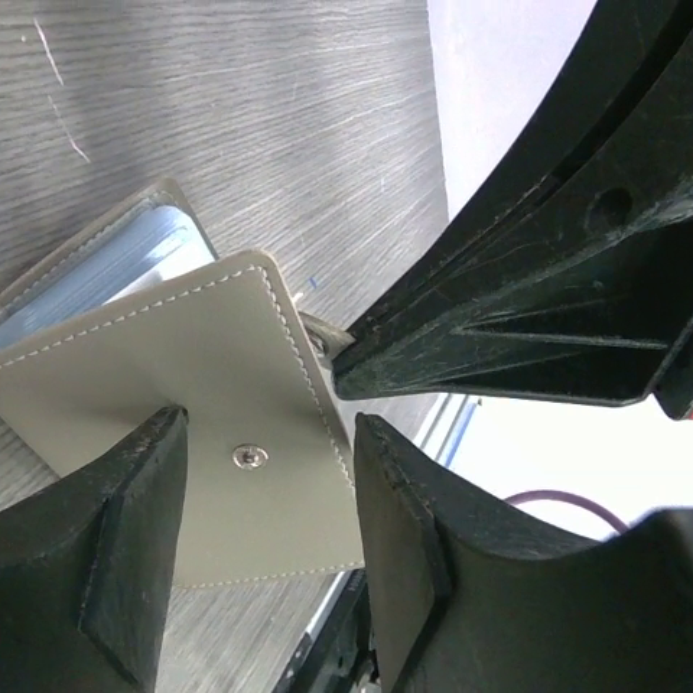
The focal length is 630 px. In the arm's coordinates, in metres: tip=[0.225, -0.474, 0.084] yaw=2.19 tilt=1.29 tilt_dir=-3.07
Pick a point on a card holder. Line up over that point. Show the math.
Card holder: pixel (191, 342)
Where the gripper would land: (268, 425)
Offset right in the image: about -0.021 m
Offset up in the image: about 0.019 m
Image right, in the arm's axes = (cos(yaw), sin(yaw)) = (cos(2.19), sin(2.19)) = (-0.580, 0.814)
Image up, in the arm's axes = (-sin(yaw), cos(yaw)) = (-0.814, -0.580)
Move = offset right * image right + offset up * image up = -0.021 * (-0.580, 0.814) + 0.019 * (-0.814, -0.580) = (-0.003, -0.028) m
New position = tip + move = (0.225, -0.474) + (-0.003, -0.028) = (0.222, -0.502) m
Length of the move = sqrt((-0.003)^2 + (-0.028)^2) = 0.028 m
Lined up before moving (within 0.02 m)? 0.028 >= 0.02, so no
